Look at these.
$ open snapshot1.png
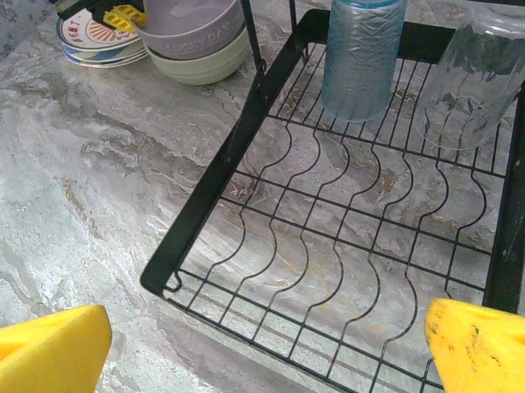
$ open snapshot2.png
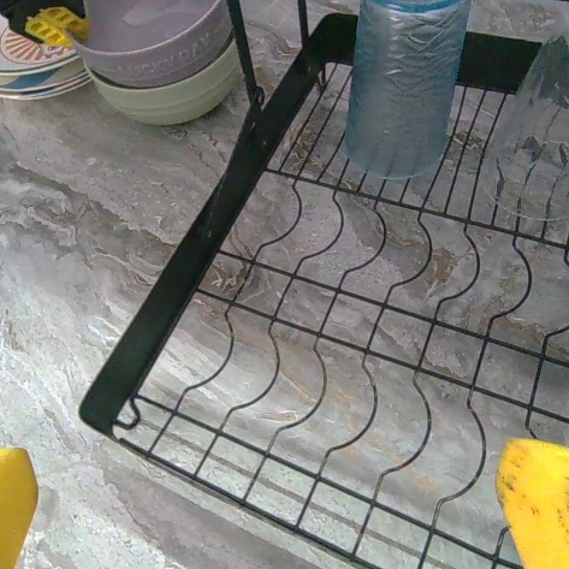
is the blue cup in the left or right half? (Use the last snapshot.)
Right.

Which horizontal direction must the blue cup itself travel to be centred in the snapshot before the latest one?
Left.

